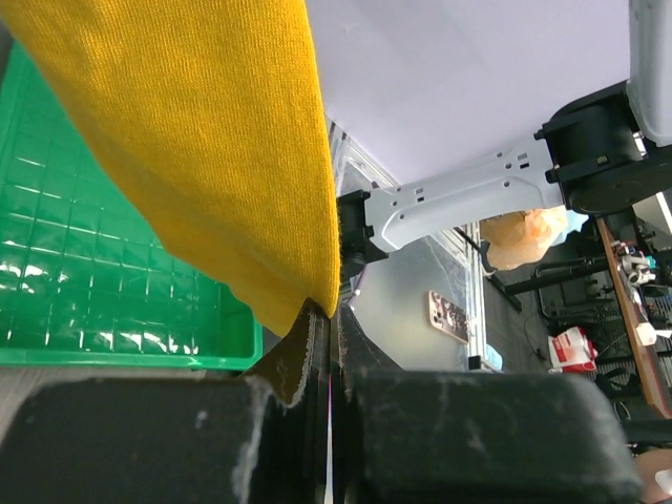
Question: How far apart are the spot at pixel (214, 125) and the spot at pixel (419, 30) in real space, point to point?
A) 30 cm
B) 8 cm
C) 60 cm
D) 15 cm
Answer: C) 60 cm

Question: I'd like the distance from the camera to the spot at pixel (605, 102).
A) 19 cm
B) 35 cm
Answer: B) 35 cm

Question: How far from the camera would you say the spot at pixel (419, 30) is?
A) 61 cm
B) 43 cm
Answer: A) 61 cm

Question: How far is the spot at pixel (354, 124) from where the picture was taken?
A) 43 cm
B) 76 cm
C) 134 cm
D) 237 cm
Answer: B) 76 cm

Question: Depth to the spot at pixel (214, 125), please.
A) 11 cm
B) 19 cm
Answer: A) 11 cm

